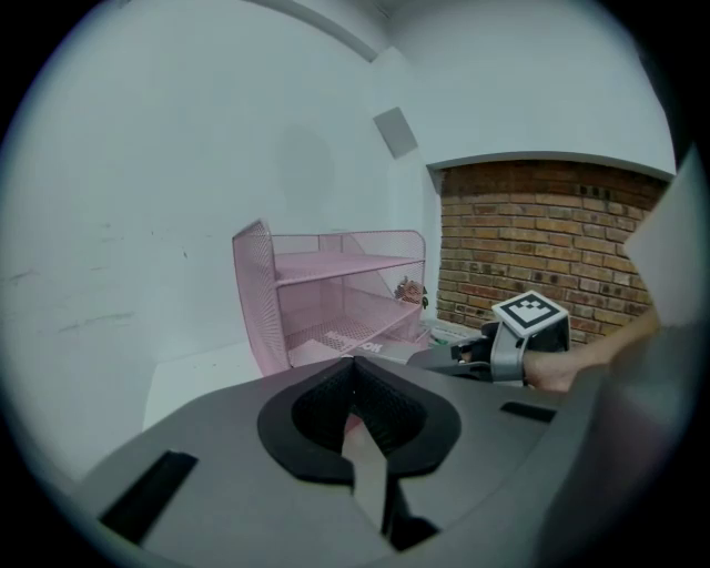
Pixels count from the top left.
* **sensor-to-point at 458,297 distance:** 31.7 in
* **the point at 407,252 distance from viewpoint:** 10.7 in
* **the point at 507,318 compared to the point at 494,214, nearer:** the point at 507,318
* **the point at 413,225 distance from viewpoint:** 29.0 in
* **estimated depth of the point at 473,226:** 27.7 in
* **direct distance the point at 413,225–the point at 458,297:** 17.9 in
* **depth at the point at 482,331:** 6.1 in
